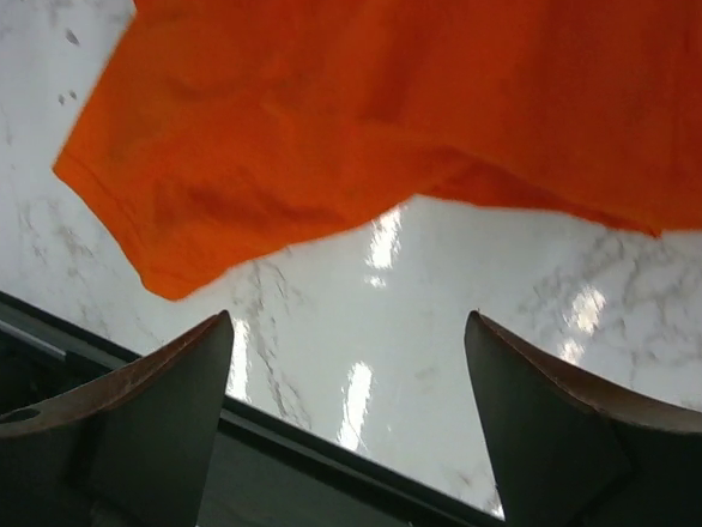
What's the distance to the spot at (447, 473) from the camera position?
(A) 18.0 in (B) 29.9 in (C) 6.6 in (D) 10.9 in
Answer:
D
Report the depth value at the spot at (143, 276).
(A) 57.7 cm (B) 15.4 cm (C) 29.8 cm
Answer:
C
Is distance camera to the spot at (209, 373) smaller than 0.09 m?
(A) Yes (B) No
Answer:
B
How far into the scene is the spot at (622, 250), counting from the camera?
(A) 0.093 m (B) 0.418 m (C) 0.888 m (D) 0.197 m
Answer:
D
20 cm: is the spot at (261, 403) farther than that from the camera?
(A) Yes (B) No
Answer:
A
